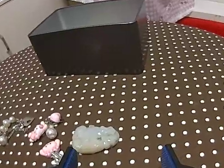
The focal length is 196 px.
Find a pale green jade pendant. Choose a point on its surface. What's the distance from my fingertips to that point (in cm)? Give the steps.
Where the fingertips would meet: at (118, 158), depth ≈ 12.9 cm
Pale green jade pendant: at (95, 139), depth ≈ 17.2 cm
Ahead = object depth - fingertip depth = 17.2 - 12.9 = 4.3 cm
Right of the fingertips ≈ -2.0 cm
Down from the fingertips ≈ -0.6 cm
Total distance = √(ahead² + right² + down²) = √(4.3² + (-2.0)² + (-0.6)²) = 4.8 cm
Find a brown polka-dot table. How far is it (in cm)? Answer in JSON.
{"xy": [183, 99], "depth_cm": 19.5}
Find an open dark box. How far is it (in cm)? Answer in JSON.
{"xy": [91, 55], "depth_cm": 22.8}
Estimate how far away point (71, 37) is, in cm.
21.2
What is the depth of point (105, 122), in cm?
19.3
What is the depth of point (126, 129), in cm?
18.3
